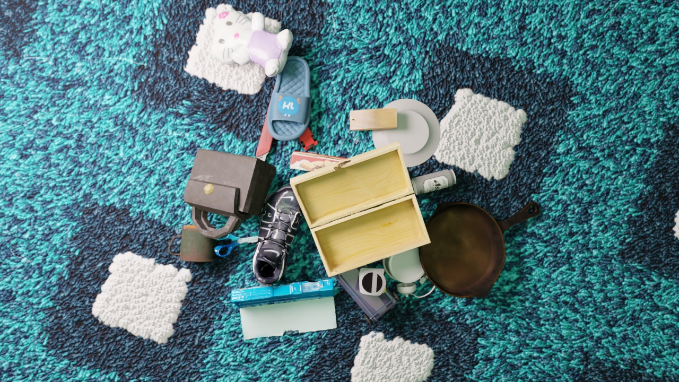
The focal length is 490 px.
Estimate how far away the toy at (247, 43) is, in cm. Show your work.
Opposite edges: (213, 25), (290, 48)
Physical size across the line of sight ≈ 19.2 cm
Apparent size = √((290 - 213)² + (48 - 25)²) = 80 px
Distance = focal length × physical size / apparent size = 490 × 19.2 / 80 = 117.6 cm
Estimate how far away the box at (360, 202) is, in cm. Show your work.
Opposite edges: (307, 226), (413, 190)
Physical size across the line of sight ≈ 24.9 cm
Apparent size = √((413 - 307)² + (226 - 190)²) = 112 px
Distance = focal length × physical size / apparent size = 490 × 24.9 / 112 = 108.9 cm
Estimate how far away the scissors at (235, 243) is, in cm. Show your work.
Opposite edges: (216, 255), (258, 236)
Physical size across the line of sight ≈ 11.2 cm
Apparent size = √((258 - 216)² + (255 - 236)²) = 46 px
Distance = focal length × physical size / apparent size = 490 × 11.2 / 46 = 119.3 cm
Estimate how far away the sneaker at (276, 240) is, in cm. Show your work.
Opposite edges: (290, 186), (261, 283)
Physical size across the line of sight ≈ 23.7 cm
Apparent size = √((290 - 261)² + (283 - 186)²) = 101 px
Distance = focal length × physical size / apparent size = 490 × 23.7 / 101 = 115.0 cm
